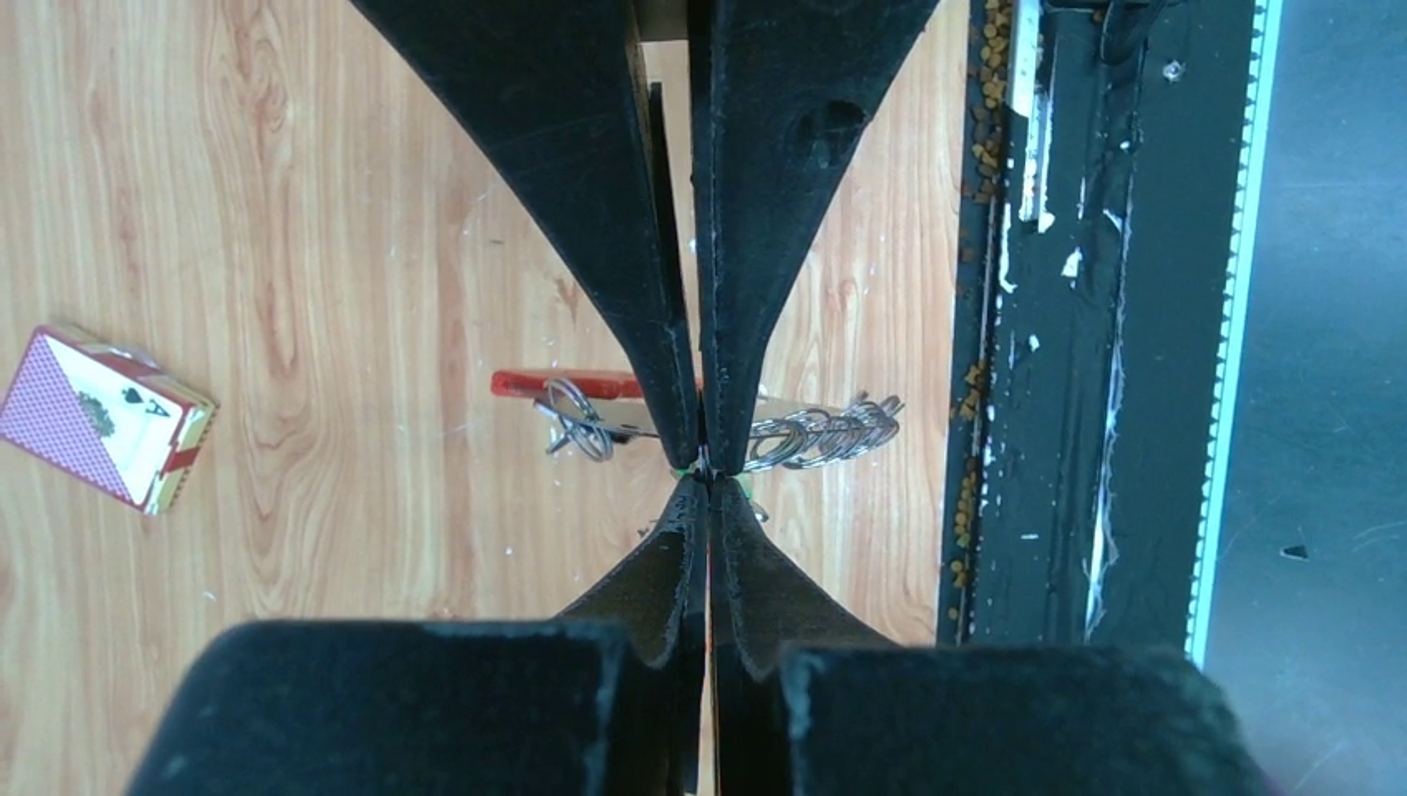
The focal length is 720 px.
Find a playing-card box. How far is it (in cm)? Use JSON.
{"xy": [100, 413], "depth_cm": 37.1}
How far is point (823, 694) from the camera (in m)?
0.03
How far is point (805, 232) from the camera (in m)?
0.09
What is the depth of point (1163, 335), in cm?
37.2
